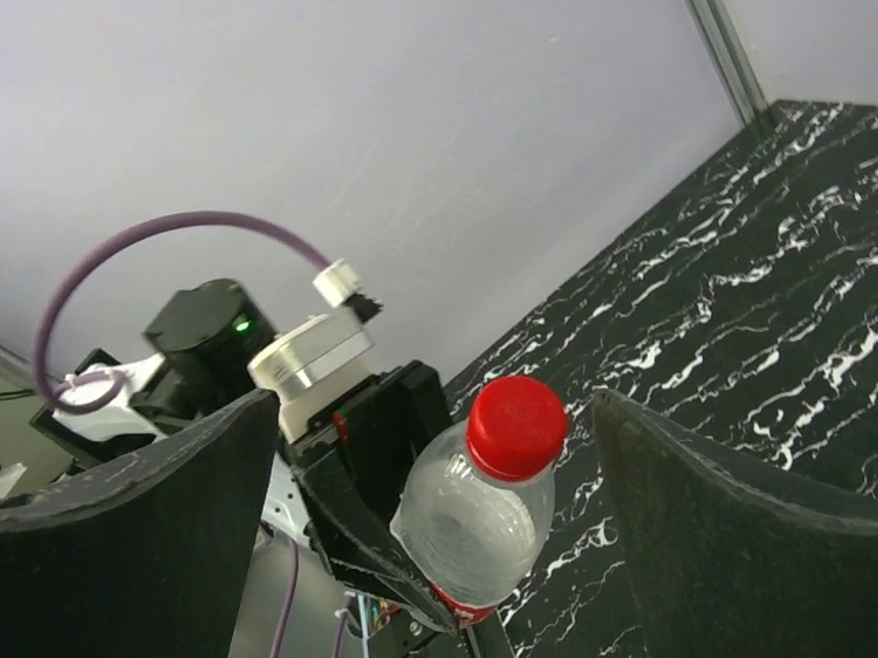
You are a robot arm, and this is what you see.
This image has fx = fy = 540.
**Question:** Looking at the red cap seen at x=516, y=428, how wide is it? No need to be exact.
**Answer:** About 31 mm.

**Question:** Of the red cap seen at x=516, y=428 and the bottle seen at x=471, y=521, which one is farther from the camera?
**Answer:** The bottle.

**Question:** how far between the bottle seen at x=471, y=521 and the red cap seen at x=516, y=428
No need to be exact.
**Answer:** About 66 mm.

